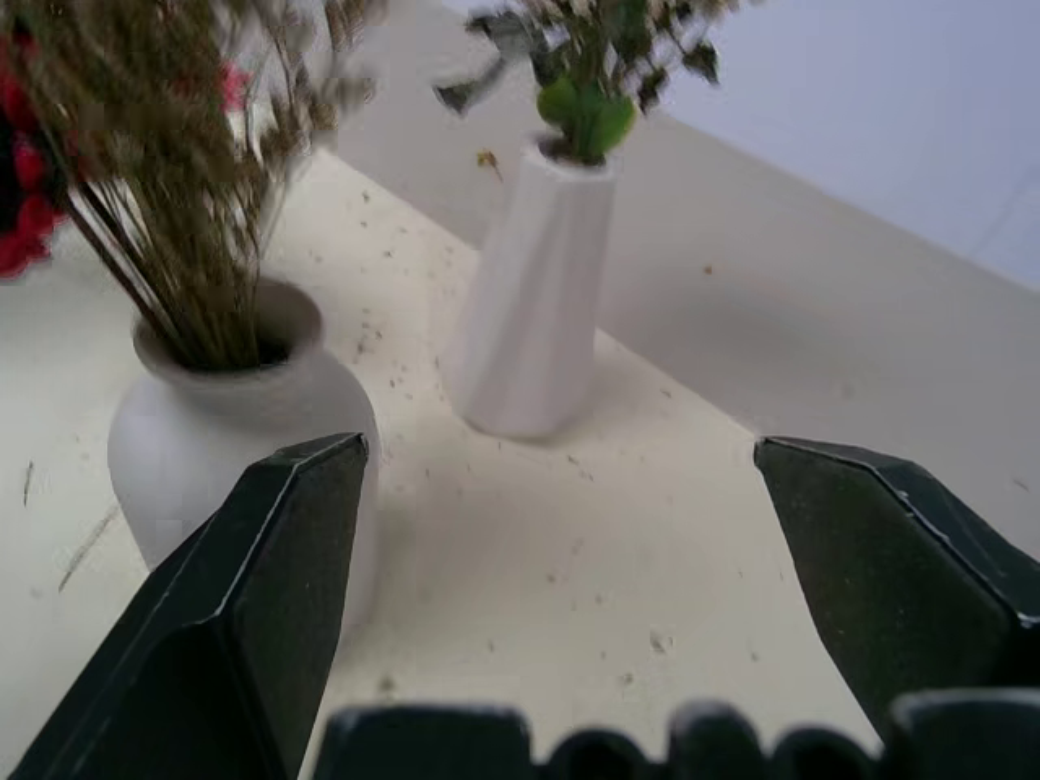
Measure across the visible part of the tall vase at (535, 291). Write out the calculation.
True size ≈ 5.7 cm
Opposite edges: (479, 269), (595, 315)
Size in the image = √((595 − 479)² + (315 − 269)²) = 125 px
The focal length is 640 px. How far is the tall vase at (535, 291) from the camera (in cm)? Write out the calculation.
Distance = focal length × true size ÷ size in the image = 640 × 5.7 ÷ 125 = 29.2 cm
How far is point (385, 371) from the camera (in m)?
0.346
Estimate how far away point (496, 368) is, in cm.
30.7
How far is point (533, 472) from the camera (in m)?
0.319
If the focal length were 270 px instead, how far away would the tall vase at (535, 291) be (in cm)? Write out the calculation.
Distance = focal length × true size ÷ size in the image = 270 × 5.7 ÷ 125 = 12.3 cm
